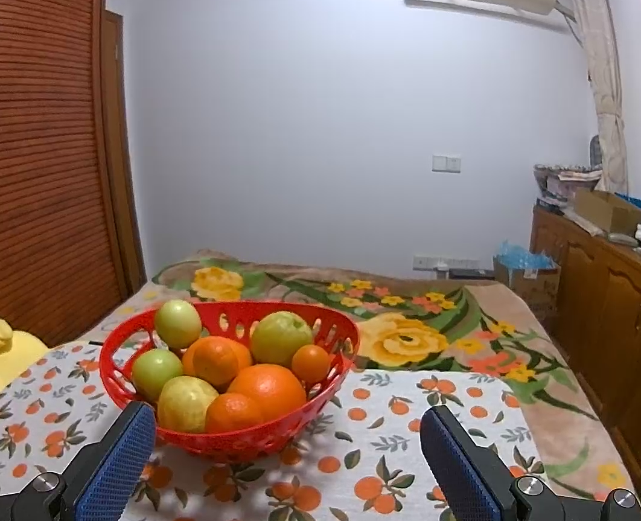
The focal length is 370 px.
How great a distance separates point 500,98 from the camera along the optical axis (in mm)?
1850

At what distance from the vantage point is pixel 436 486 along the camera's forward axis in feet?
0.887

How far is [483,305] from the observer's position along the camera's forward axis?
124.3 centimetres

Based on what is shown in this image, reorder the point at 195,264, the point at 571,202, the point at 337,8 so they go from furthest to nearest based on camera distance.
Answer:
the point at 337,8 → the point at 571,202 → the point at 195,264

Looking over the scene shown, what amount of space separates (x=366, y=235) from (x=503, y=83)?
127.9 centimetres

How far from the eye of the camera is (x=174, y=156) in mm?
2191

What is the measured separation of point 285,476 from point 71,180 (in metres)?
1.190

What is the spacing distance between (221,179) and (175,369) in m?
2.048

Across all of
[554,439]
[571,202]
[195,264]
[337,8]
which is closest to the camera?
[554,439]

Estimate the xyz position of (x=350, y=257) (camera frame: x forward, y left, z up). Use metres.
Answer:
(2.292, -0.184, 0.020)

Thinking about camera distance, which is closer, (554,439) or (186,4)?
(554,439)

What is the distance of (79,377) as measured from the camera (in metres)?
0.417

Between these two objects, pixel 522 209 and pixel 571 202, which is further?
pixel 522 209

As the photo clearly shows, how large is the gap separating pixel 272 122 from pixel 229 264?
1.026 metres

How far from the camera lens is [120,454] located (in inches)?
3.06

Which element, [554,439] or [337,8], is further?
[337,8]

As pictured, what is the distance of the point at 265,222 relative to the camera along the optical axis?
227.9cm

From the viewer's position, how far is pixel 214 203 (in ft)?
7.463

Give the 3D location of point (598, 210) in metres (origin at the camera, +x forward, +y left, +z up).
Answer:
(1.338, -1.268, 0.267)

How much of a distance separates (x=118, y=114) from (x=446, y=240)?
217.7 centimetres

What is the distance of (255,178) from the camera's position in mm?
2196

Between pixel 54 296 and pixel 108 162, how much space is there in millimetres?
551

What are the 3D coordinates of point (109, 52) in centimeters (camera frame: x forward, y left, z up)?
(176.0, 124.0, 133.3)
